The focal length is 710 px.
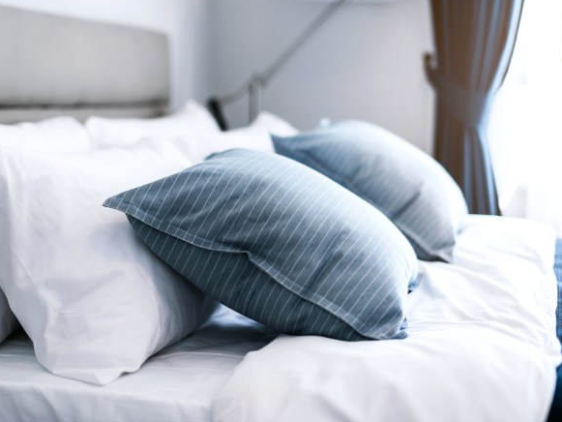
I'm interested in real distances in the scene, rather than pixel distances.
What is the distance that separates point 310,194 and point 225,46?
7.22ft

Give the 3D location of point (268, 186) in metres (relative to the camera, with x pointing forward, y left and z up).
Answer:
(1.18, 0.02, 0.04)

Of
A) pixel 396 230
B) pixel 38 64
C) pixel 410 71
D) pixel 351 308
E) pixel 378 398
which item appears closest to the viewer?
pixel 378 398

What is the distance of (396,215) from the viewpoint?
1732mm

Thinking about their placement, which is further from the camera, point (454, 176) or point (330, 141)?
point (454, 176)

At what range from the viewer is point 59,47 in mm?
1824

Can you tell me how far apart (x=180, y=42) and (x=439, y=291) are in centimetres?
189

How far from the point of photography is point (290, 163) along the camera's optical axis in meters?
1.30

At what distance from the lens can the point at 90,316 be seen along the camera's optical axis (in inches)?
44.4

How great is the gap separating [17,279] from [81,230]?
125 millimetres

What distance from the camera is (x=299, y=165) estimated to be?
1.31m

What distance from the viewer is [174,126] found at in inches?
82.8

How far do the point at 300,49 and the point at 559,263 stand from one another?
1.82 meters

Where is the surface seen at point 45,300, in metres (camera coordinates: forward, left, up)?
(1.14, 0.38, -0.14)

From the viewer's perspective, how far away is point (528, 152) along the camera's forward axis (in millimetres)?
2675

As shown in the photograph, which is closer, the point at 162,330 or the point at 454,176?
the point at 162,330

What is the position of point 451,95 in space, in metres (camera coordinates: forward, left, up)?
(2.86, -0.69, 0.47)

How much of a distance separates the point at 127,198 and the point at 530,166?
192 cm

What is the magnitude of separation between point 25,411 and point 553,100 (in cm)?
217

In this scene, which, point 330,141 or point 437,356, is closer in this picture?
point 437,356

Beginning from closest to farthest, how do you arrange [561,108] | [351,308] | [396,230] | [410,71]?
[351,308] < [396,230] < [561,108] < [410,71]

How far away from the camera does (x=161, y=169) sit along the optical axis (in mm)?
1423

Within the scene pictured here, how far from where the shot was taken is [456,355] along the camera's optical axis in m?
0.99
